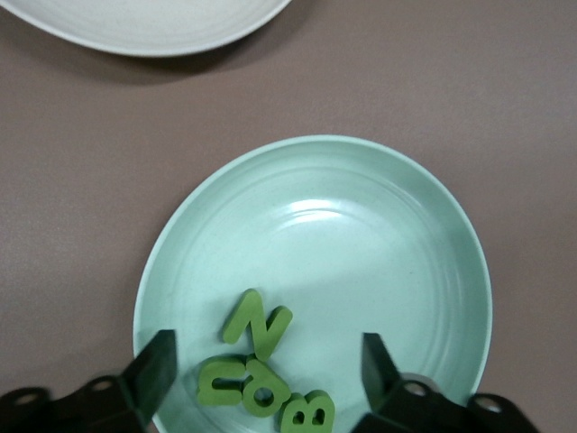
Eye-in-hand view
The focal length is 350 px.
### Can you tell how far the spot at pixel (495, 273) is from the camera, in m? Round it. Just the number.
0.24

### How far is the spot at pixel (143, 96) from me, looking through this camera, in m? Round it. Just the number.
0.19

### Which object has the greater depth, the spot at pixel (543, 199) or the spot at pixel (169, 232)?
spot at pixel (543, 199)

